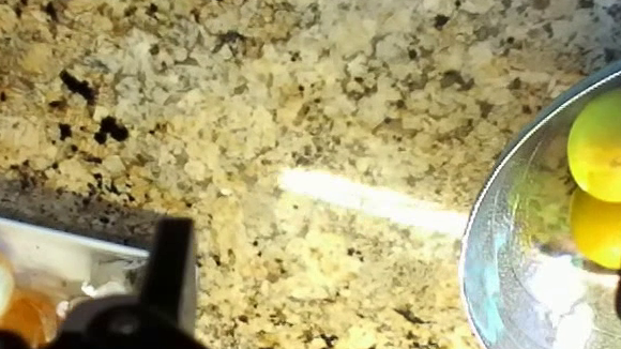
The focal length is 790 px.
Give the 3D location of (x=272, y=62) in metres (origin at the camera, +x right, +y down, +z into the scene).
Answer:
(-0.027, -0.077, 0.541)

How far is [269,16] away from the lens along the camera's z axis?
524 mm

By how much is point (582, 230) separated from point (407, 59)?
16.0 cm

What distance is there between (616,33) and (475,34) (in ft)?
0.279

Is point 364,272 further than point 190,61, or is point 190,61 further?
point 364,272

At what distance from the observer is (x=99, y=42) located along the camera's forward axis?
54.8 cm

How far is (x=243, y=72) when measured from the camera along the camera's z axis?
1.795 ft

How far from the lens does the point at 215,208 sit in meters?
0.610

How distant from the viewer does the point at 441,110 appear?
54.5 centimetres

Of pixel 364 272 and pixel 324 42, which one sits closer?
pixel 324 42

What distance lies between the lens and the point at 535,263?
58.1cm

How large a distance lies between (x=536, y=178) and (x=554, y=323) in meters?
0.105

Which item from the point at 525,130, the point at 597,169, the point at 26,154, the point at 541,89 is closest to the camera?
the point at 525,130

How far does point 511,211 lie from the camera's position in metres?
0.529

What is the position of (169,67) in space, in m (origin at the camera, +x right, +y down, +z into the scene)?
(-0.100, -0.075, 0.553)

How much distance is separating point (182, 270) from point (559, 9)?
1.393ft

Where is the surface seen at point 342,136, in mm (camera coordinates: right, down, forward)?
(22, -27, 565)

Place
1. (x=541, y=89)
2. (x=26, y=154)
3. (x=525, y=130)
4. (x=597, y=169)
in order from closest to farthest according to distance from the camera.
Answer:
(x=525, y=130)
(x=597, y=169)
(x=541, y=89)
(x=26, y=154)

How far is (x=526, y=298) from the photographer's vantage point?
558 mm

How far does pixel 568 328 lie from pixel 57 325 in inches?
15.55

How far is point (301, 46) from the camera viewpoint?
533 millimetres

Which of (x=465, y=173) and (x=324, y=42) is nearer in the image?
(x=324, y=42)

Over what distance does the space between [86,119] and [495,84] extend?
0.972 ft
